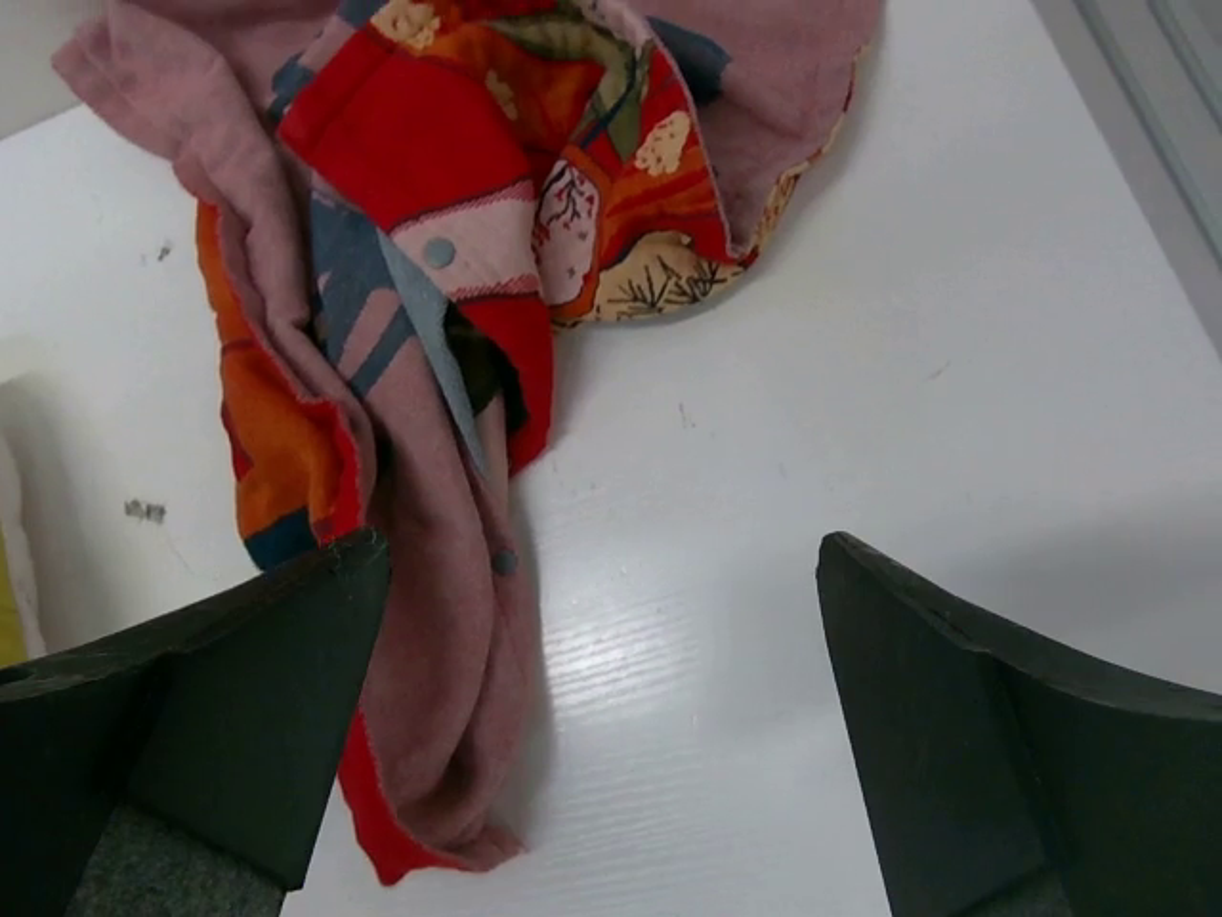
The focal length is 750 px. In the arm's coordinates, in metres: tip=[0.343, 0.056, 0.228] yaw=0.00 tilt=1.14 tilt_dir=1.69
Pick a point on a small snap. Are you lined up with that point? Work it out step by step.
Small snap: pixel (440, 249)
Going straight down, the gripper lands at: (735, 605)
Offset right in the picture ≈ -0.120 m
Offset up in the picture ≈ 0.157 m
Picture right, in the arm's axes = (cos(yaw), sin(yaw)) = (cos(0.00), sin(0.00)) = (1.000, 0.000)
Picture up, in the arm's axes = (-sin(yaw), cos(yaw)) = (0.000, 1.000)
Move = offset right × picture right + offset up × picture up = -0.120 × (1.000, 0.000) + 0.157 × (0.000, 1.000) = (-0.120, 0.157) m
New position = tip + move = (0.343, 0.056) + (-0.120, 0.157) = (0.223, 0.213) m
Distance to move = √((-0.120)² + 0.157²) = 0.198 m
Lined up (within 0.02 m)? 0.198 ≥ 0.02, so no
